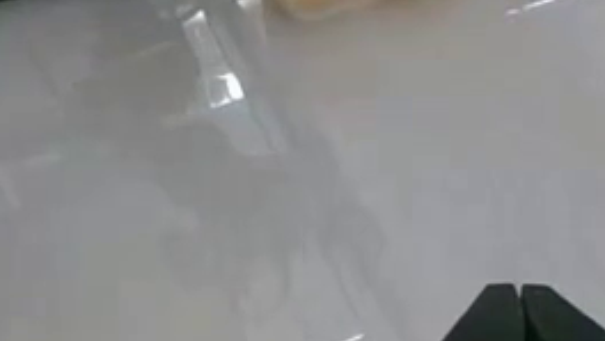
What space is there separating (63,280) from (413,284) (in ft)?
0.536

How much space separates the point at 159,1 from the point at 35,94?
0.154 meters

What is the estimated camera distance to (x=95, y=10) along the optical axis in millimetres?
664

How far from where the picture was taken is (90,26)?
63.5cm

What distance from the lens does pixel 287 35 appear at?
0.546 metres

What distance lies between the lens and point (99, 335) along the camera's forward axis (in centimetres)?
33.0

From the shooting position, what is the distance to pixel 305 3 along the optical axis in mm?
549

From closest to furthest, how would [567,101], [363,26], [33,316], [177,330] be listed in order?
[177,330]
[33,316]
[567,101]
[363,26]

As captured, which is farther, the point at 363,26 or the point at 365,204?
the point at 363,26

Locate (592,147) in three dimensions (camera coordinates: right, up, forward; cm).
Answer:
(14.7, 1.2, 35.9)

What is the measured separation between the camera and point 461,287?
0.303 metres

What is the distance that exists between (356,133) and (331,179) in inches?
1.73

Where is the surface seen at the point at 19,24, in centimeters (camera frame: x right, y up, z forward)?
(-22.7, 12.1, 67.0)

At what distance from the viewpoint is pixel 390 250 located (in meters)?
0.332

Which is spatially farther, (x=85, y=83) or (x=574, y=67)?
(x=85, y=83)

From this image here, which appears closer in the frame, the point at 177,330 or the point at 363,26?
the point at 177,330

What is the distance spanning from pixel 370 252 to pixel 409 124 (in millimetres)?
106

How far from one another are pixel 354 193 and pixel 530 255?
9.9cm

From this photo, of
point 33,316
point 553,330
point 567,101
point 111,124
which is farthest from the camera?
point 111,124

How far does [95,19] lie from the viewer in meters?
0.643

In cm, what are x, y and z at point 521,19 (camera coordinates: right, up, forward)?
(15.0, 10.4, 49.5)

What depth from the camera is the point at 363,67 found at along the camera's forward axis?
48.2cm

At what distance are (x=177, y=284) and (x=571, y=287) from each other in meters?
0.172
